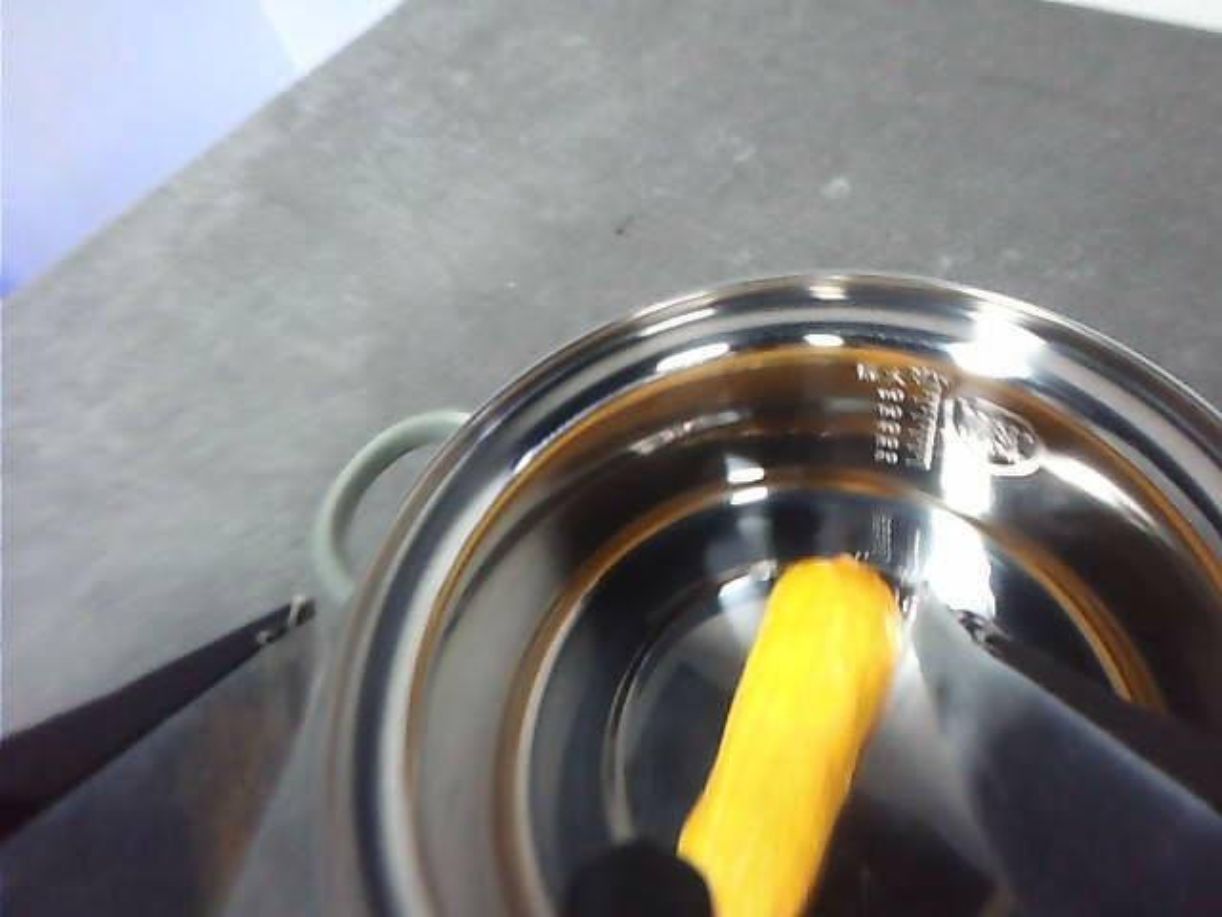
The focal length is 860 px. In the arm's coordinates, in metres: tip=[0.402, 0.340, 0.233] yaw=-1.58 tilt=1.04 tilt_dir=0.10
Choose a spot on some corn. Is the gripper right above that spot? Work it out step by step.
Corn: pixel (799, 736)
Spot straight below the gripper: (702, 838)
Offset right in the picture ≈ 0.029 m
Offset up in the picture ≈ 0.023 m
Picture right, in the arm's axes = (cos(yaw), sin(yaw)) = (cos(-1.58), sin(-1.58)) = (-0.009, -1.000)
Picture up, in the arm's axes = (-sin(yaw), cos(yaw)) = (1.000, -0.009)
Move = offset right * picture right + offset up * picture up = 0.029 * (-0.009, -1.000) + 0.023 * (1.000, -0.009) = (0.023, -0.029) m
New position = tip + move = (0.402, 0.340) + (0.023, -0.029) = (0.425, 0.311) m
Length of the move = sqrt(0.023^2 + (-0.029)^2) = 0.037 m
Lined up (within 0.02 m)? 0.037 >= 0.02, so no
